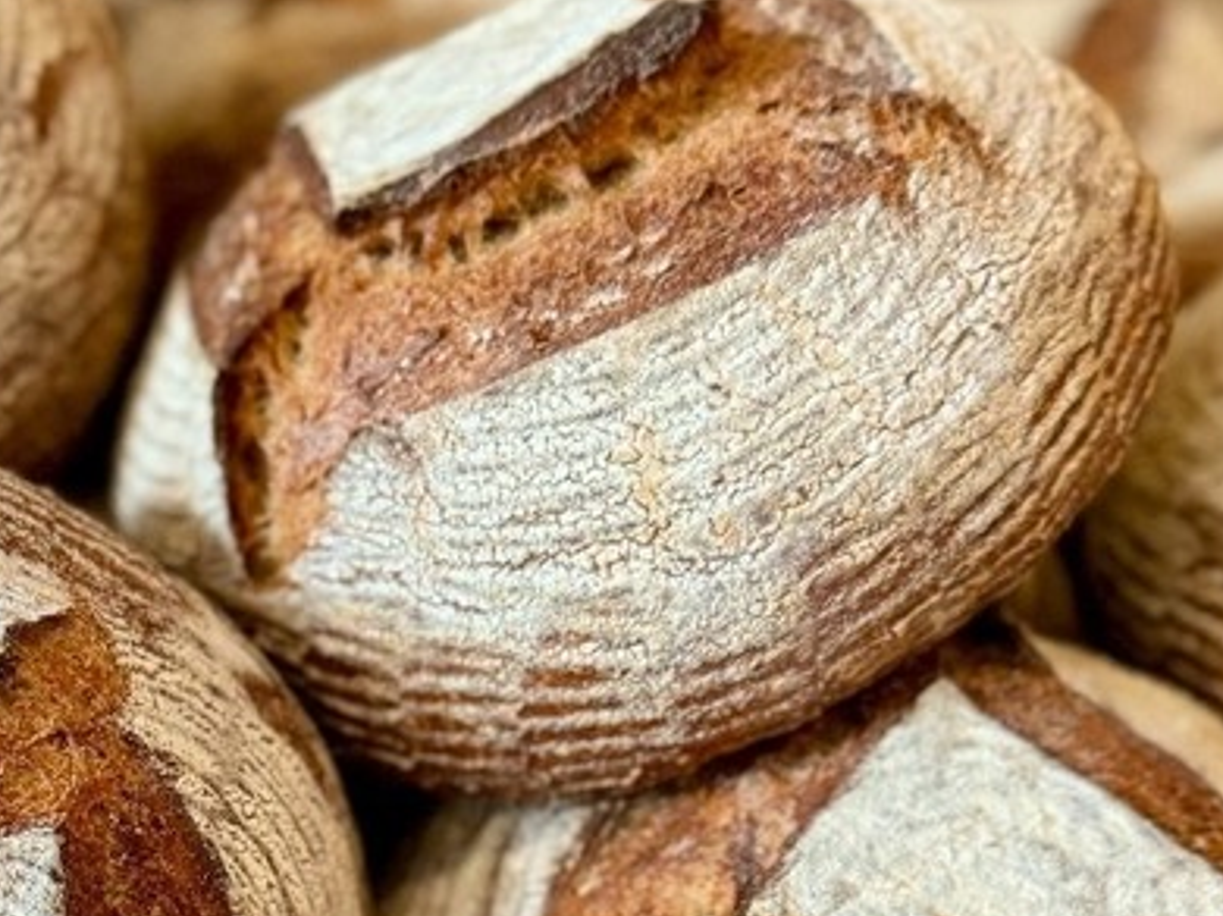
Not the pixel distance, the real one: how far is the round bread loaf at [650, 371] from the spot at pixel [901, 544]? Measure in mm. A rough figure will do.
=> 65
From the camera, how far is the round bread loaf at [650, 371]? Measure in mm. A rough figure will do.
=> 625
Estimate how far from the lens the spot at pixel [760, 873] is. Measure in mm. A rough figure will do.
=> 642
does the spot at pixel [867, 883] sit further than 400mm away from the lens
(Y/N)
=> Y
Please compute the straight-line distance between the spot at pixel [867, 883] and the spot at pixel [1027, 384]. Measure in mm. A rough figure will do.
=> 109
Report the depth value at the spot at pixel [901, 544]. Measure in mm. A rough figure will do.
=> 634
